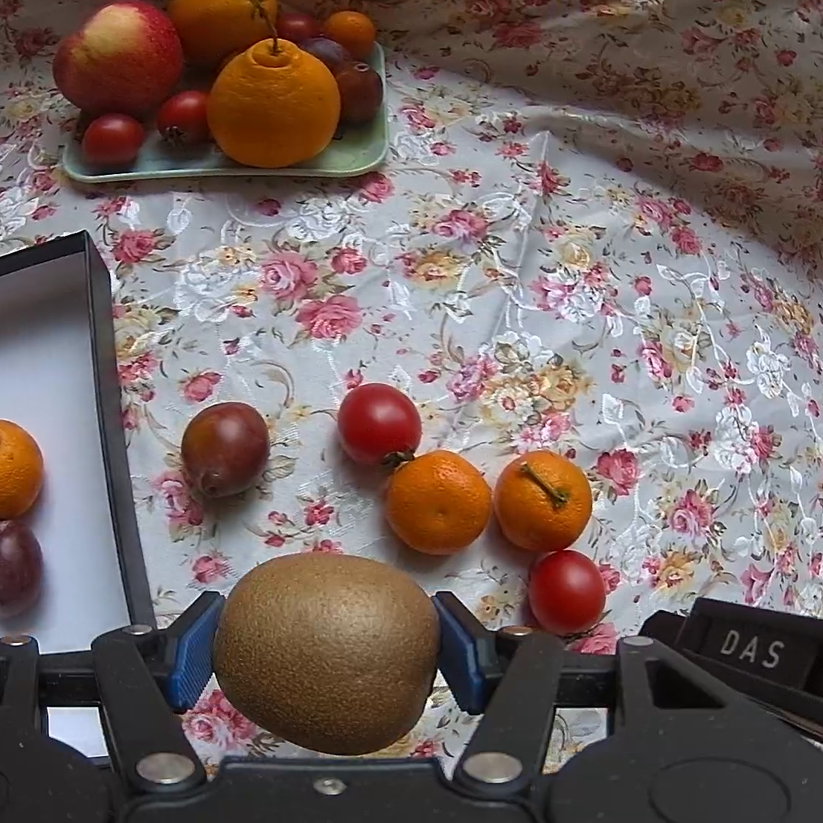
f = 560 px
Prompt: Panning which way, left or right, would carry the apple out of view before it ever reaches the centre? Answer in JSON.
Response: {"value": "right"}

Prompt: Seen from the camera, is the motion left or right when the hand shifts sideways from where the red tomato at (377, 417) is to where the apple is? Answer in JSON.
Response: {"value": "left"}

